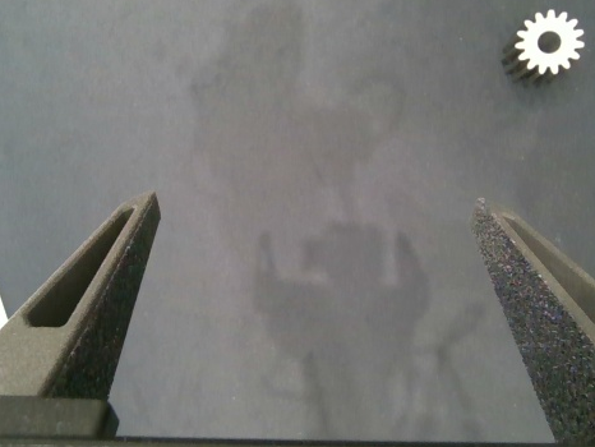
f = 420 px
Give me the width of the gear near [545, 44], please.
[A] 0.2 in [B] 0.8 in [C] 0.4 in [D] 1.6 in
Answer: [D] 1.6 in
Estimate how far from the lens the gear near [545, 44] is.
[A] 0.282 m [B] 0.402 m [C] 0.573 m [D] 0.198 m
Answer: [A] 0.282 m
